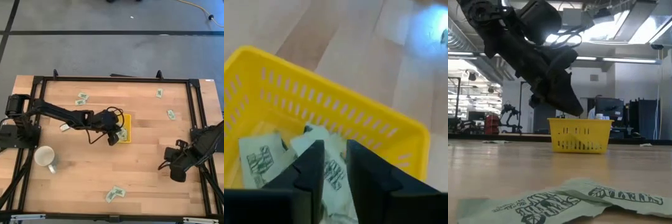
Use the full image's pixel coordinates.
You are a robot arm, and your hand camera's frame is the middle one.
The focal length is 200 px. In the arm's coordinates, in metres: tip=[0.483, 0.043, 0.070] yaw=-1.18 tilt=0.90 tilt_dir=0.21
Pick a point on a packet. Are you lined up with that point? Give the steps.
Packet: at (334, 177)
Where the gripper would land if lowered vertically: (305, 178)
Offset right in the image ≈ 0.015 m
Offset up in the image ≈ -0.005 m
Image right, in the arm's axes = (cos(yaw), sin(yaw)) = (cos(-1.18), sin(-1.18)) = (0.381, -0.925)
Image up, in the arm's axes = (-sin(yaw), cos(yaw)) = (0.925, 0.381)
Move = offset right × image right + offset up × image up = 0.015 × (0.381, -0.925) + (-0.005) × (0.925, 0.381) = (0.001, -0.016) m
Goal = tip + move = (0.483, 0.043) + (0.001, -0.016) = (0.484, 0.027) m
Distance to move = √(0.001² + (-0.016)²) = 0.016 m
Lined up (within 0.02 m)? 0.016 < 0.02, so yes
